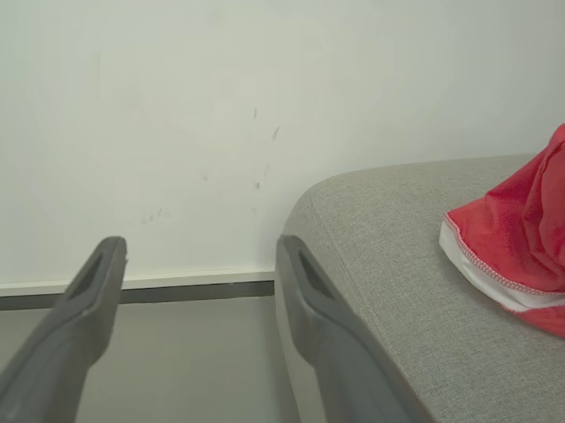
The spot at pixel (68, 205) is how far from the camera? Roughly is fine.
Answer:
Depth: 63 cm.
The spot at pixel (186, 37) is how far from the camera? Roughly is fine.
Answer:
Depth: 54 cm.
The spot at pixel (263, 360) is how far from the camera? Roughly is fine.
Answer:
Depth: 65 cm.
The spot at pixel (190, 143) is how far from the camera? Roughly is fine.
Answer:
Depth: 61 cm.
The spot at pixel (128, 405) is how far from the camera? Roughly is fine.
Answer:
Depth: 56 cm.
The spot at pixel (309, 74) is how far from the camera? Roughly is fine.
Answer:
Depth: 59 cm.
